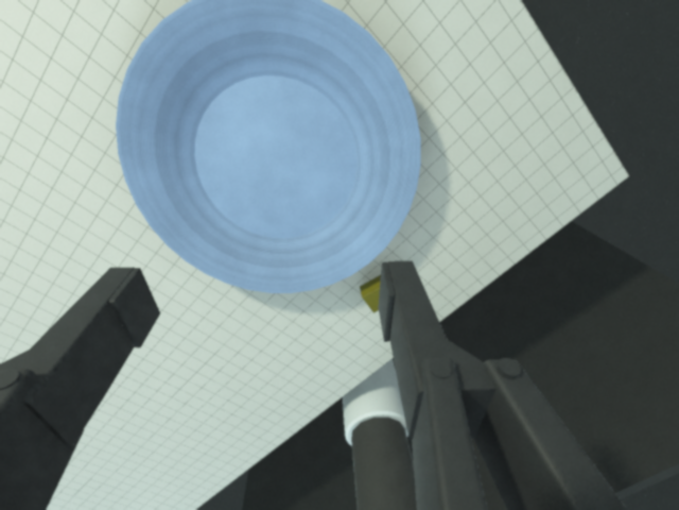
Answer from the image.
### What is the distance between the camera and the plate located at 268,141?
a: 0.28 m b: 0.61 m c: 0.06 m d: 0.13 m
a

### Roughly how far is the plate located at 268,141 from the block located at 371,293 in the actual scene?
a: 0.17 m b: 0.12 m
a

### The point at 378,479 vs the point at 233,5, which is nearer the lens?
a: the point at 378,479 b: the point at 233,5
b

